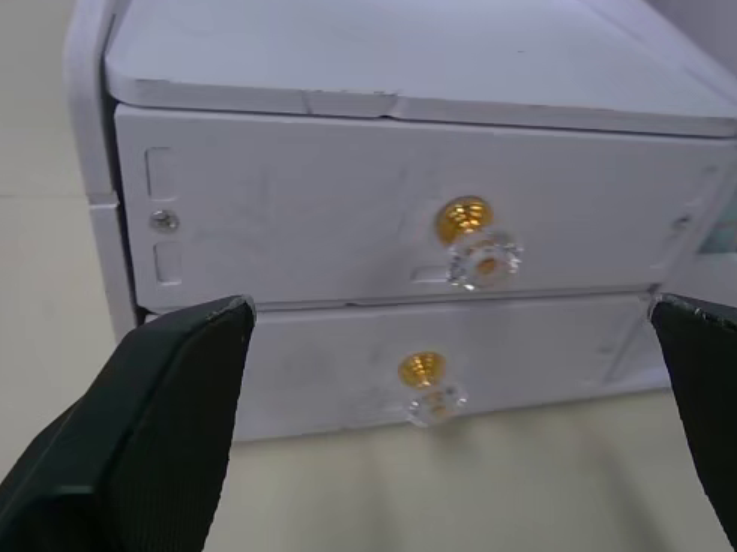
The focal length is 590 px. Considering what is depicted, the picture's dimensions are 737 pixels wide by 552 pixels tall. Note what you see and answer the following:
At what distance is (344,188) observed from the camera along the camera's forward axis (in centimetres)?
12.7

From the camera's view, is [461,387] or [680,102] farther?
[461,387]

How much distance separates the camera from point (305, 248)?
0.134 m

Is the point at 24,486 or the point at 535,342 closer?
the point at 24,486

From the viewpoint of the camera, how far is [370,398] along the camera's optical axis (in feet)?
0.573

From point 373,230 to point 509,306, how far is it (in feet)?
0.169

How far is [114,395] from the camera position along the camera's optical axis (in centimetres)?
6.6

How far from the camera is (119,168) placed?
0.119 metres

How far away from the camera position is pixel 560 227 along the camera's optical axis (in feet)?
0.492

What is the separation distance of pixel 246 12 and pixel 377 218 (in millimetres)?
58

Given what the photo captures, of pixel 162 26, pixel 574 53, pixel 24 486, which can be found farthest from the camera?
pixel 574 53

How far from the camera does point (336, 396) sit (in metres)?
0.171

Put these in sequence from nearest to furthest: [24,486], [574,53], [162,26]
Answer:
[24,486], [162,26], [574,53]

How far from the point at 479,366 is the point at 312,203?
8.1 centimetres

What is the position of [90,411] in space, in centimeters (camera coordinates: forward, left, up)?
(6.4, 2.9, -1.4)

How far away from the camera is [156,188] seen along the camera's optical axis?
11.7cm

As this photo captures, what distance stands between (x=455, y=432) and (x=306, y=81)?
0.128 metres

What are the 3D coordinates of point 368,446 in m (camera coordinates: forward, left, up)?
(0.187, 0.000, -0.053)

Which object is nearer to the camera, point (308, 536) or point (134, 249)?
point (134, 249)

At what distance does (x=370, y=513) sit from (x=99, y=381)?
0.119 m

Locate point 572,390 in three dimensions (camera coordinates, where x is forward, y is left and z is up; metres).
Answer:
(0.203, -0.071, -0.040)

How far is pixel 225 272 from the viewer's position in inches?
5.24

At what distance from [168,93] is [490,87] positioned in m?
0.067
